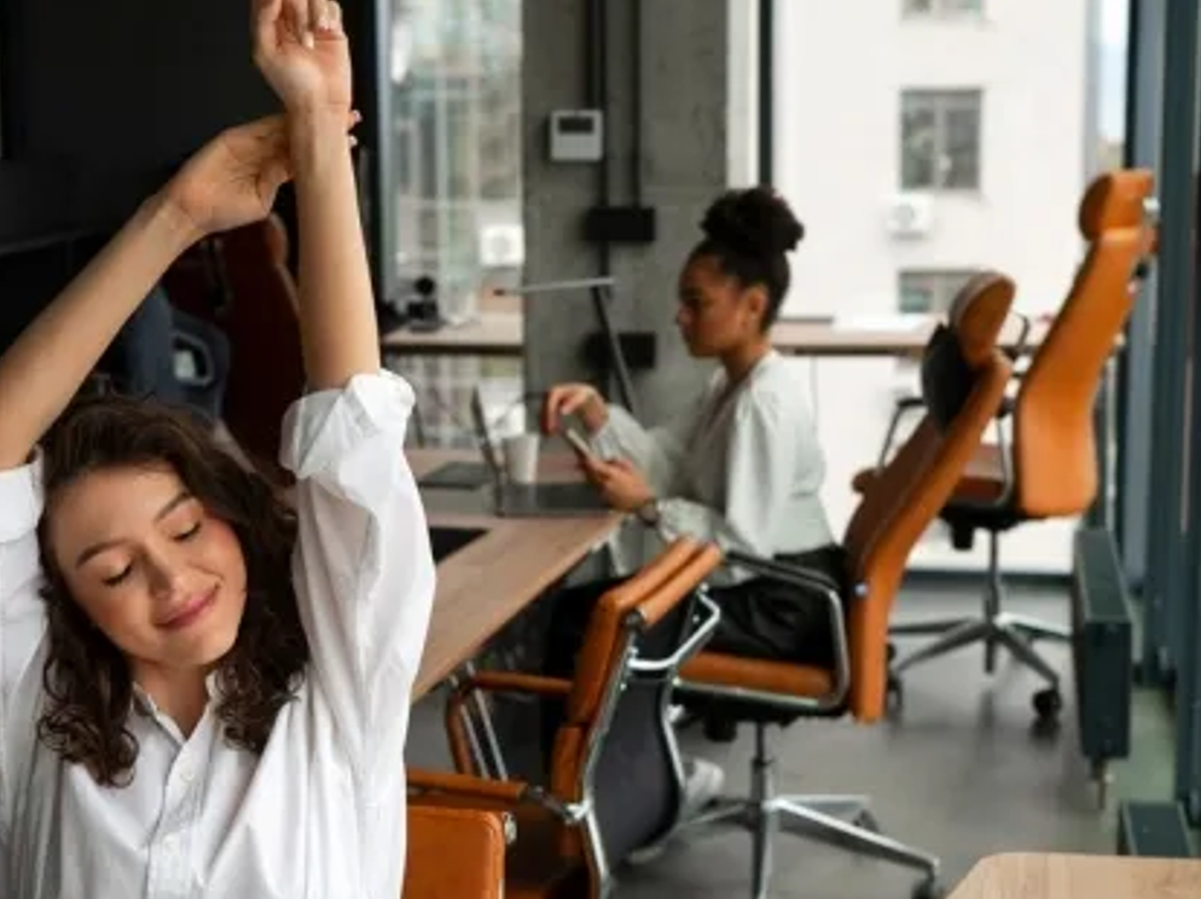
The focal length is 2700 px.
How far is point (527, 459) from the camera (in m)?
5.215
